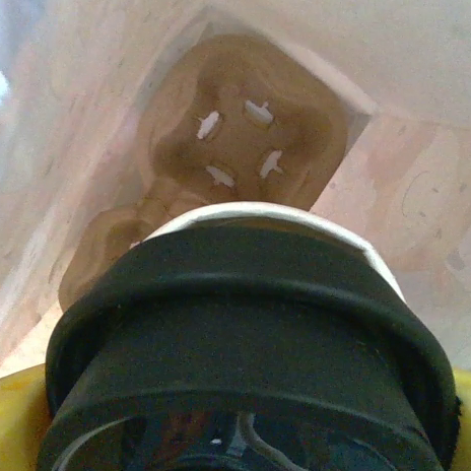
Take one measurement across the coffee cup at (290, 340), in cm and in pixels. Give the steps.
Actual span: about 6.7 cm
Opposite edges: (50, 340), (436, 340)
Span in the image = 436 - 50 = 386 px
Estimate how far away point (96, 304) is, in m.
0.07
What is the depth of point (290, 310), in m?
0.06
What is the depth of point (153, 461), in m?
0.07
